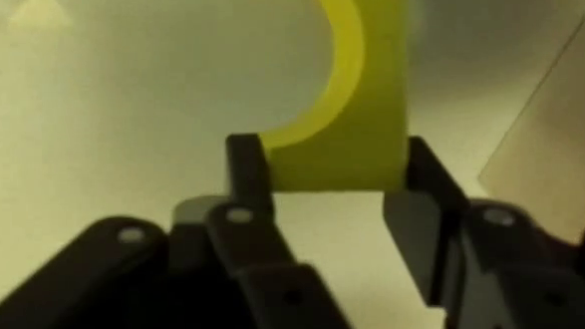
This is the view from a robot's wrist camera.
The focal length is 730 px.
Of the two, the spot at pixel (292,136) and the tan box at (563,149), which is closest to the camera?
spot at pixel (292,136)
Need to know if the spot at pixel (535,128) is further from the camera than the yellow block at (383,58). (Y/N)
Y
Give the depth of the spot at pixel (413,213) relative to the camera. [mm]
154
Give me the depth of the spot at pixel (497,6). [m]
0.216
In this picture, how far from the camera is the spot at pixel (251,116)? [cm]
21.7
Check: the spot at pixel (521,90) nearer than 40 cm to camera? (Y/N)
Y
